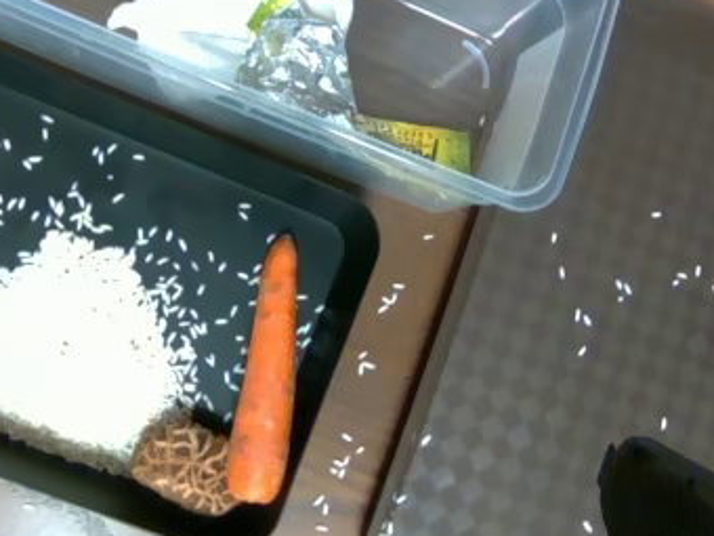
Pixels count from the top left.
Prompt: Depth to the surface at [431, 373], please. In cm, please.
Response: 39.3

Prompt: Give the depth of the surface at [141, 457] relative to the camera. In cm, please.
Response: 33.6

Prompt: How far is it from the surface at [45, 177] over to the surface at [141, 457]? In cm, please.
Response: 15.5

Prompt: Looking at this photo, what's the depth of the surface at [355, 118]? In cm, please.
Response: 38.3

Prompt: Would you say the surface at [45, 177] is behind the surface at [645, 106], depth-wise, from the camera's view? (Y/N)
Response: N.

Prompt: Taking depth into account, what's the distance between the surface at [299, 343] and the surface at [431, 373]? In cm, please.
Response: 7.8

